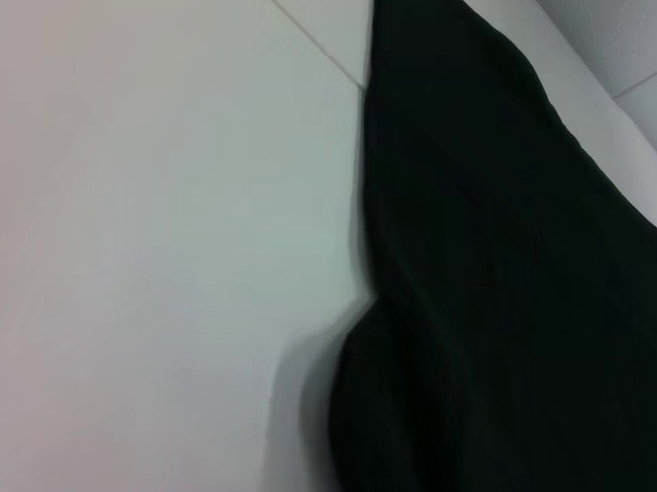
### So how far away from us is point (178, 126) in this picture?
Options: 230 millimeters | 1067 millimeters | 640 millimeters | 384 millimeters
230 millimeters

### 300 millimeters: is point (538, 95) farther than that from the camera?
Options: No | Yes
Yes

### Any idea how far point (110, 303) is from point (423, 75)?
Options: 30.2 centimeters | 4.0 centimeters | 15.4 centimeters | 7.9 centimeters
30.2 centimeters

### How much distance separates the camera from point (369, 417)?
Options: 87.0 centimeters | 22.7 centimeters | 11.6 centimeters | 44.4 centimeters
22.7 centimeters

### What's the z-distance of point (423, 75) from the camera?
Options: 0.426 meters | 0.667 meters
0.426 meters

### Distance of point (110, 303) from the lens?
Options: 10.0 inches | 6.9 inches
6.9 inches

